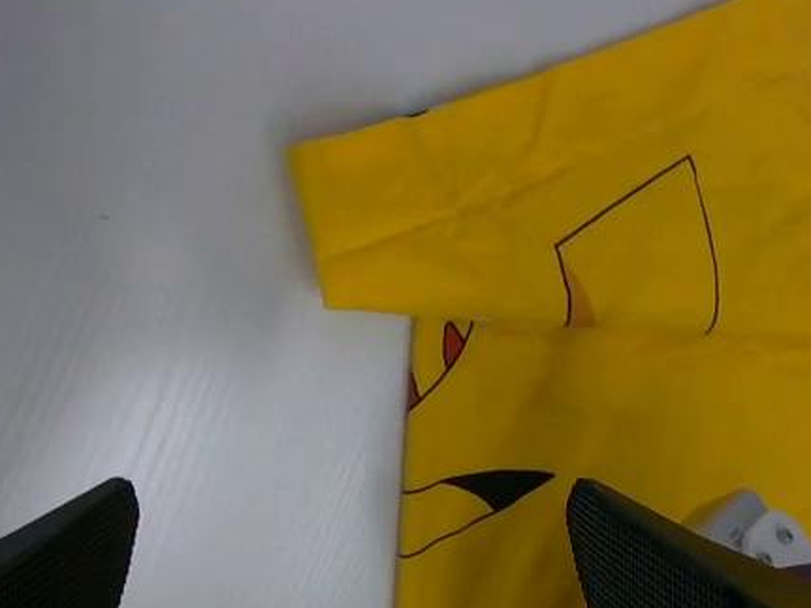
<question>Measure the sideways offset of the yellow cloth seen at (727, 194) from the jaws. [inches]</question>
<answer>7.2 to the right</answer>
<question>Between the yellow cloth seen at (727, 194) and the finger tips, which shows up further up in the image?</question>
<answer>the yellow cloth seen at (727, 194)</answer>
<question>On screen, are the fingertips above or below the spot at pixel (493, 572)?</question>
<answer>above</answer>
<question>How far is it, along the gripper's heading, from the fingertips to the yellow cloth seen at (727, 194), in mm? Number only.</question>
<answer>229</answer>
